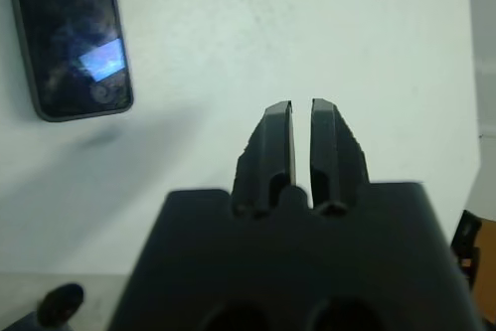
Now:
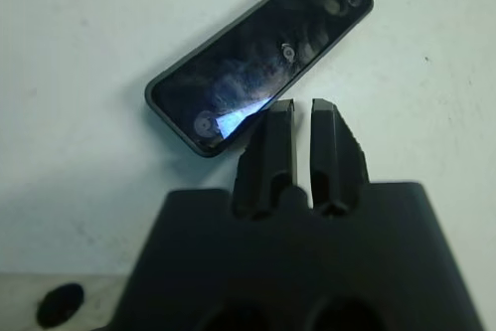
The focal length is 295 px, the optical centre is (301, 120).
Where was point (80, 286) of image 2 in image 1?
on the gripper
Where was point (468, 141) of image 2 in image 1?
[282, 41]
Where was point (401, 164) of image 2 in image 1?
[200, 69]
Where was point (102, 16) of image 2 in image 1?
out of view
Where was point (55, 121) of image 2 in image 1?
out of view
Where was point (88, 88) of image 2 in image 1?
out of view
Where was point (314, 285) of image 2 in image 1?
on the gripper
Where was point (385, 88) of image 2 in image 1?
out of view
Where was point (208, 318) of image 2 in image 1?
on the gripper
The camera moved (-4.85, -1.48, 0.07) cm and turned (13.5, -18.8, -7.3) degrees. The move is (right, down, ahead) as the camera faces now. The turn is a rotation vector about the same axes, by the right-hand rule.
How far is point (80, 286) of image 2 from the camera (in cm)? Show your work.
Same point in image 1: it moves with the camera, so can't triangulate
Depth ≈ 8.4 cm
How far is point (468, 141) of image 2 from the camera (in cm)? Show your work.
Same point in image 1: (282, 41)
Lens distortion: small
Without the rotation = (282, 41) rotated by (-13.5, 18.8, 7.3) degrees = (386, 116)
Parallax in x = 386 − 468 = -82 px
Pixels from centre = 386 − 301 = 85 px
Depth = (focal length × move right − pixels from centre × move ahead) ÷ parallax = (295 × (-4.85) − 85 × 0.07) ÷ (-82) = (-1430.75 − 5.95) ÷ (-82) = -1436.7 ÷ (-82) = 17.5 cm
